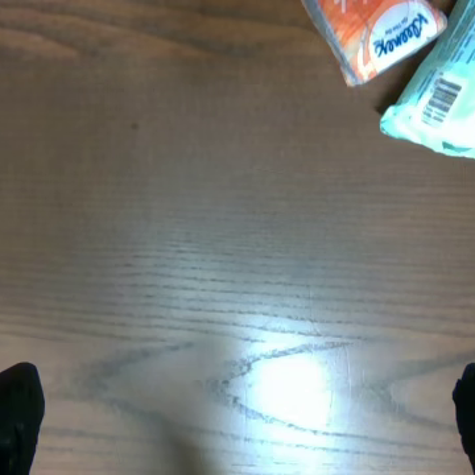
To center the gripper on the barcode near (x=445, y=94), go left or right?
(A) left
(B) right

(B) right

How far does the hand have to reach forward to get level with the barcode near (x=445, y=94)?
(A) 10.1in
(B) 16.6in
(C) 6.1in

(C) 6.1in

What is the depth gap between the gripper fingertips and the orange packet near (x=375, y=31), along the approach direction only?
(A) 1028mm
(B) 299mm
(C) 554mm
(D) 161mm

(D) 161mm

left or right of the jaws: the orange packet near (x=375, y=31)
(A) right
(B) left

(A) right

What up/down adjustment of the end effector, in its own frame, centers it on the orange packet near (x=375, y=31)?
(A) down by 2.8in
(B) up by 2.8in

(B) up by 2.8in

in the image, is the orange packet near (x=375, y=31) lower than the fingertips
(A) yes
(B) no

(B) no

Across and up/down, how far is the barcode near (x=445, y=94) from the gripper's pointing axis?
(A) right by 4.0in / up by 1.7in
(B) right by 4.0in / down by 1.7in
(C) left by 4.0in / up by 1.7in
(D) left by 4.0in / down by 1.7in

(A) right by 4.0in / up by 1.7in

